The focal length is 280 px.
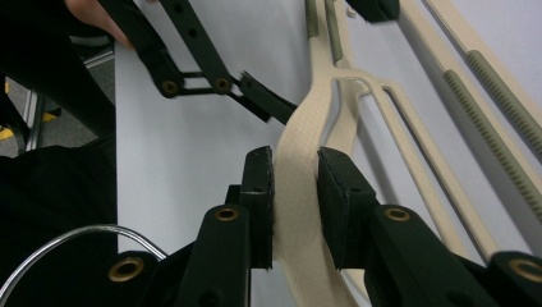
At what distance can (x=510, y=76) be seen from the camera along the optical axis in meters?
0.157

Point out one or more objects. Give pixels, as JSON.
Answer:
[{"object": "cream plastic hanger", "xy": [301, 192]}]

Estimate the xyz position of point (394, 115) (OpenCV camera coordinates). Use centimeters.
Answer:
(7.2, -2.2, 16.2)

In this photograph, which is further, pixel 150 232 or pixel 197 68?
pixel 197 68

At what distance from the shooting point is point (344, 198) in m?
0.070

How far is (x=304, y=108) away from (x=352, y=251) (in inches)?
2.12

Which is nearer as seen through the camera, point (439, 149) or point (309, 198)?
point (309, 198)

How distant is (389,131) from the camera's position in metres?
0.160

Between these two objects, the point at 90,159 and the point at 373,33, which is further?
the point at 90,159

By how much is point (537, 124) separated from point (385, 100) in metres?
0.075

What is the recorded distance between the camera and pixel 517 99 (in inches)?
5.90

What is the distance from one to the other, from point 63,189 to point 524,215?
327mm

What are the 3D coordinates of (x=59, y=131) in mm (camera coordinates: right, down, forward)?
(-850, -89, 1110)

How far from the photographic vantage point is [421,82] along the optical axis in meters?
0.168

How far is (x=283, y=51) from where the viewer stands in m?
0.200

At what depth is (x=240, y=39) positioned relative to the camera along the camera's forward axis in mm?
214

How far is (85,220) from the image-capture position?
23.8 centimetres

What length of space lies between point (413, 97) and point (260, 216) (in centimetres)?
13.8
